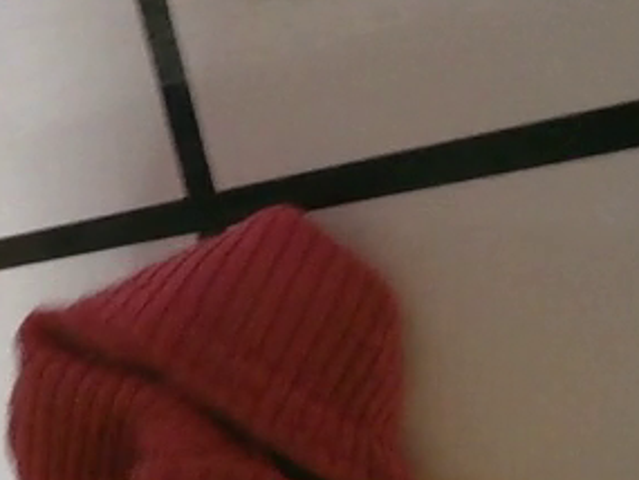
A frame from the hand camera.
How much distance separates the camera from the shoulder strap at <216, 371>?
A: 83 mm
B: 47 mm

A: 83 mm

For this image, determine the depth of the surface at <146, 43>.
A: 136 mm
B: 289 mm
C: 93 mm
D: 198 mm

C: 93 mm

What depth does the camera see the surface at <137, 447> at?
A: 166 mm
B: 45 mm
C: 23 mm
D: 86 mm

D: 86 mm

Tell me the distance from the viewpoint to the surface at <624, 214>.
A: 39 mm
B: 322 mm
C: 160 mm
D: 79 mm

D: 79 mm

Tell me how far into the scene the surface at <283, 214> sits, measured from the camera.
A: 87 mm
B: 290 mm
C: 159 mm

A: 87 mm

